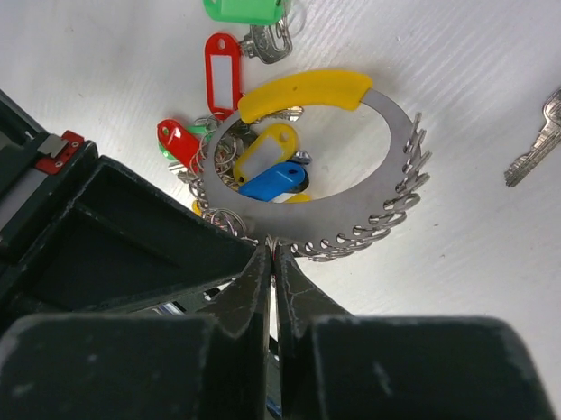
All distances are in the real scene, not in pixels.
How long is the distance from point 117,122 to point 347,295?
208mm

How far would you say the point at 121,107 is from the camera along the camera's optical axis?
0.249 m

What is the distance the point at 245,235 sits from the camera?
0.177 meters

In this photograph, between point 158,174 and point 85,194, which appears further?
point 158,174

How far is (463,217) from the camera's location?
0.623 ft

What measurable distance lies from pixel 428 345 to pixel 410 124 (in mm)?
148

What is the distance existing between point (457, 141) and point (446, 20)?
0.182 feet

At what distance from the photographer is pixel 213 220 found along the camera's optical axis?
0.617 feet

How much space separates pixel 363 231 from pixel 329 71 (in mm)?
82

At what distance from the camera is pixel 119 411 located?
0.093 feet

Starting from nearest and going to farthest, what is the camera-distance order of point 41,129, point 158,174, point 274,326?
point 274,326, point 158,174, point 41,129

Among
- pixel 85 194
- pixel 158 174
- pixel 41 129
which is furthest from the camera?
pixel 41 129

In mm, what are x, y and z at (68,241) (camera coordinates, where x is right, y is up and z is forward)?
(-83, -12, 135)

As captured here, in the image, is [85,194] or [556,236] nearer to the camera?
[85,194]

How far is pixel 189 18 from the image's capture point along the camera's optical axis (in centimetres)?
19.9

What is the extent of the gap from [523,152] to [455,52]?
5.7 centimetres

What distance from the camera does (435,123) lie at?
174 mm

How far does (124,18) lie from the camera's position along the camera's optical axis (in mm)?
215

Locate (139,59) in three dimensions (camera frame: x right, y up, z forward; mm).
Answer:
(-91, 97, 225)

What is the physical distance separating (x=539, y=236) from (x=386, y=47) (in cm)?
12.3

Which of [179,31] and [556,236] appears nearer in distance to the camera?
[556,236]

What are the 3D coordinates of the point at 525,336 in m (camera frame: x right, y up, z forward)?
(0.145, -0.075, 0.208)

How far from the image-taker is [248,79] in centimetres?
20.2
